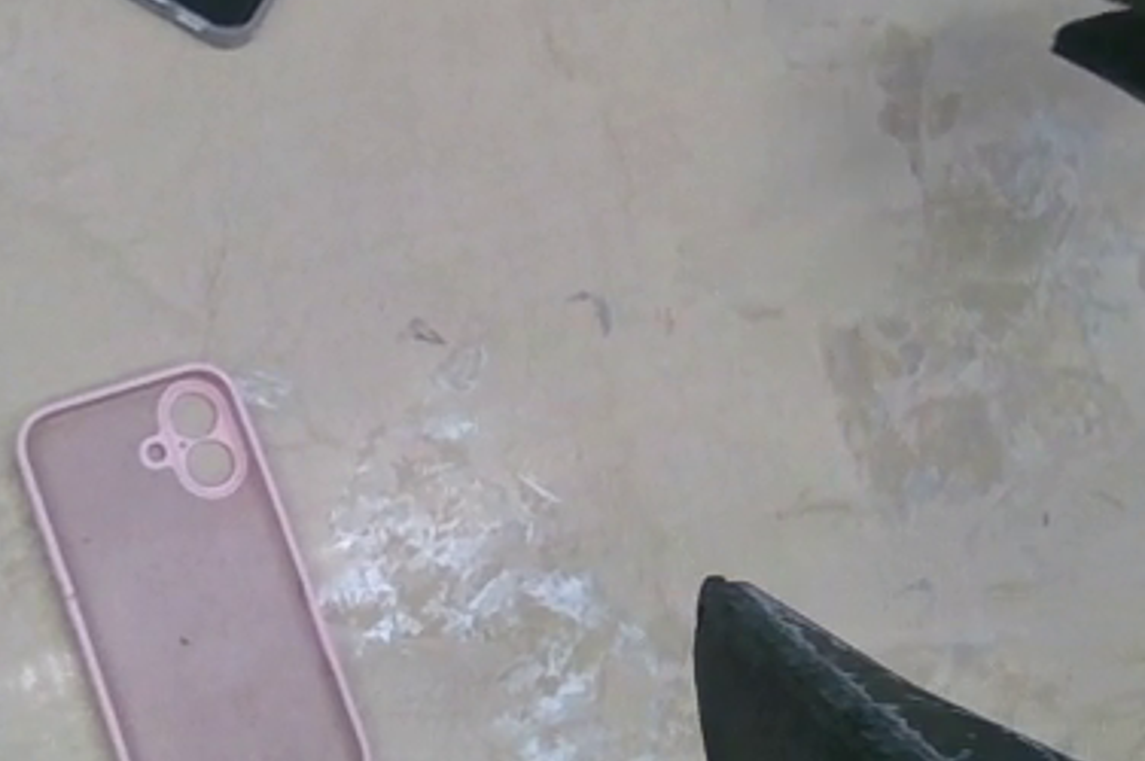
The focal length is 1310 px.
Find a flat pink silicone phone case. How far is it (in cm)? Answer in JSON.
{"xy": [190, 610], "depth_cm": 42.4}
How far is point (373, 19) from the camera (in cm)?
50.3
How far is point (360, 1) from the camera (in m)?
0.504
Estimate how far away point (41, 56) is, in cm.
46.1
